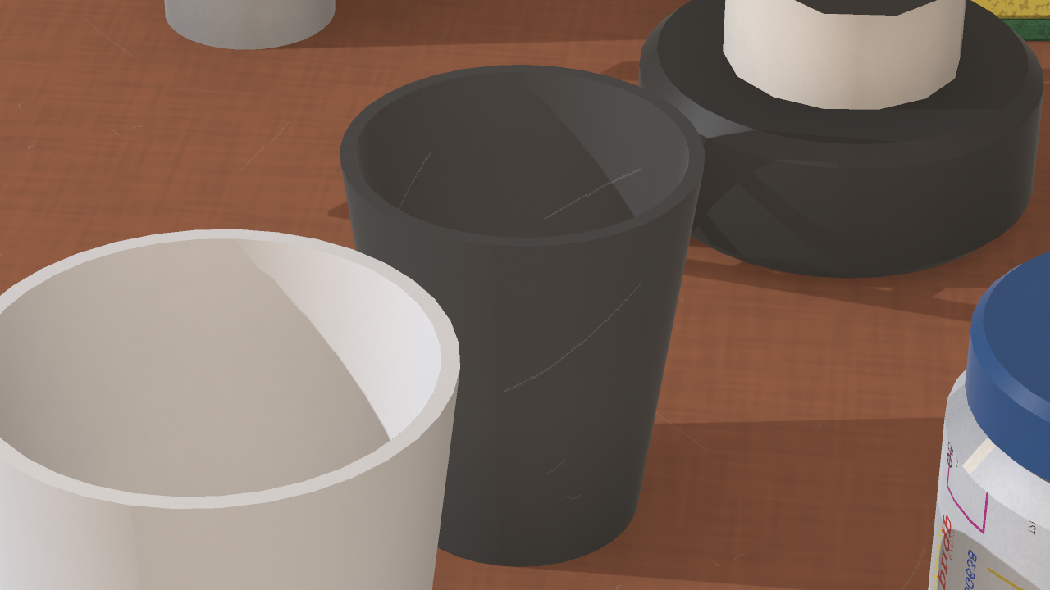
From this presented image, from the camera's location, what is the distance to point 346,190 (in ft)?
2.009

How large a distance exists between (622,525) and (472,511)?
0.112 ft

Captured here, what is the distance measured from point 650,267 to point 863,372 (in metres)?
0.110

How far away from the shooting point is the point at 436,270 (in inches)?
23.46

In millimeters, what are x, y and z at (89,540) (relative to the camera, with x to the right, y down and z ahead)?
(-64, 36, 476)

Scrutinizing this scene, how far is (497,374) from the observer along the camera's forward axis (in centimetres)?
60.7

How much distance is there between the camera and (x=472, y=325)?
601 mm

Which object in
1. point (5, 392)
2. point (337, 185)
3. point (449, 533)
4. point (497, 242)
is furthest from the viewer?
point (337, 185)

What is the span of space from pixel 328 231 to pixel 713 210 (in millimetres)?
90

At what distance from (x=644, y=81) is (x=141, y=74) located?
14.1cm

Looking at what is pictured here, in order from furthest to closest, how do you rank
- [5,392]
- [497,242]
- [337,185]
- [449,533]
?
[337,185] > [449,533] > [497,242] > [5,392]

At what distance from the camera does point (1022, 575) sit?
534 millimetres

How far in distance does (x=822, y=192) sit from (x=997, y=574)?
191 millimetres

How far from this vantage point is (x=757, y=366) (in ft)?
2.300

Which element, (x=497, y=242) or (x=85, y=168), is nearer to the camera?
(x=497, y=242)

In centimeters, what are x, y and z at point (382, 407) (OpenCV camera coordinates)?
(-2.3, 1.9, 53.2)

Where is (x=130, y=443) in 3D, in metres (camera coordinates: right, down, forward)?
(-0.066, 0.025, 0.543)

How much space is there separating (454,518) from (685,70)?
152 mm

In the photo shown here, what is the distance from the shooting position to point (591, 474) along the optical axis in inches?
24.75

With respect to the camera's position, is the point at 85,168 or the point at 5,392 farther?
the point at 85,168

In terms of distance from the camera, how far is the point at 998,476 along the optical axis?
0.535m

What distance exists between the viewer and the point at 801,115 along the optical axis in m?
0.724
